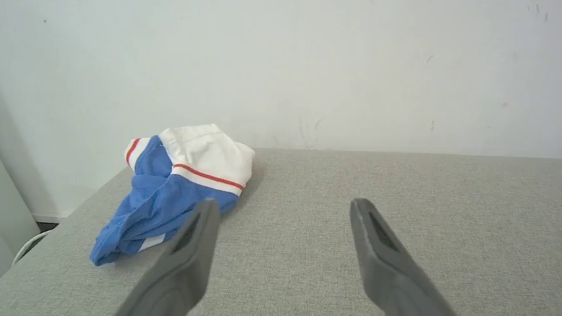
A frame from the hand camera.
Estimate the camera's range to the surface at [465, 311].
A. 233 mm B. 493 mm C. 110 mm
A
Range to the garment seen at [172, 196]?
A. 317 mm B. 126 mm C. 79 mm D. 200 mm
A
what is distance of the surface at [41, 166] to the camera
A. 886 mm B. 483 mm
A
